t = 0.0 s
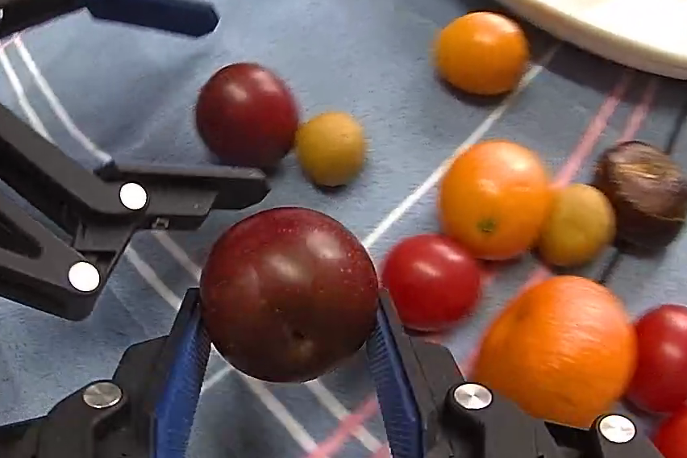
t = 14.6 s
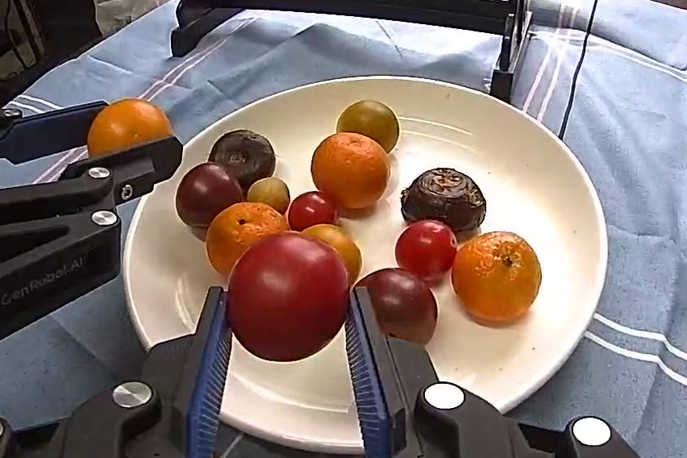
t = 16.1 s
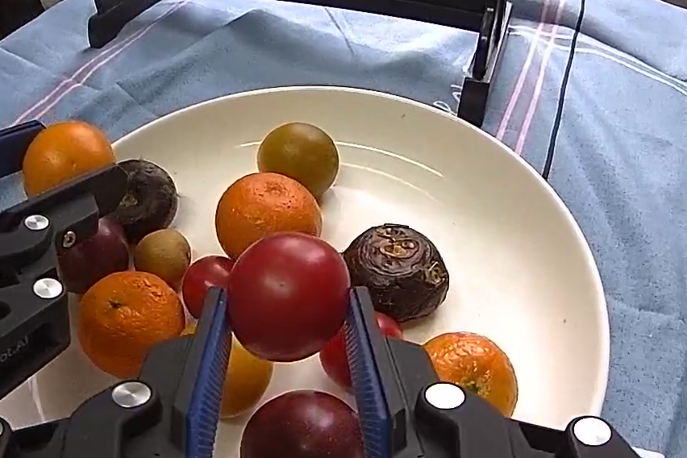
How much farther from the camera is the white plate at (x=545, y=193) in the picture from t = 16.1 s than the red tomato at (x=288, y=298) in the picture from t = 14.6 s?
0.091 m
